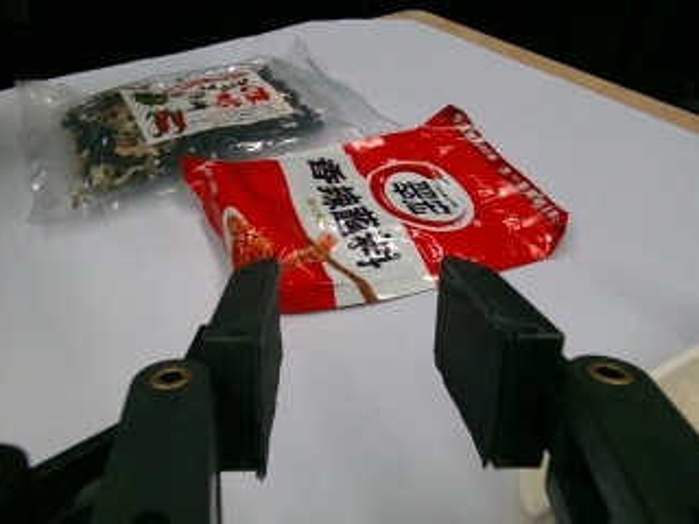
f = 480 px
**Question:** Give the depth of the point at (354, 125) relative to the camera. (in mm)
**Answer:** 382 millimeters.

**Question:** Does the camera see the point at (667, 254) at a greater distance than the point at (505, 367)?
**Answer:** Yep.

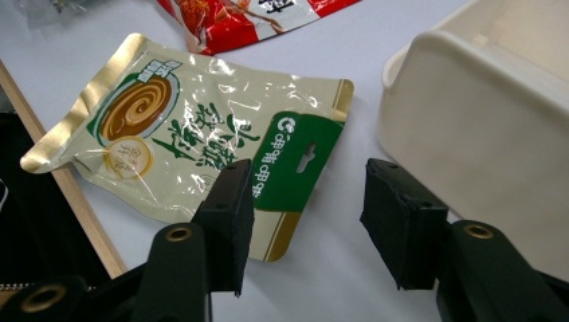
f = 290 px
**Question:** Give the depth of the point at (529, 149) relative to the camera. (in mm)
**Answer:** 94 millimeters.

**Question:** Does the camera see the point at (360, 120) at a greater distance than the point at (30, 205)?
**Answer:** Nope.

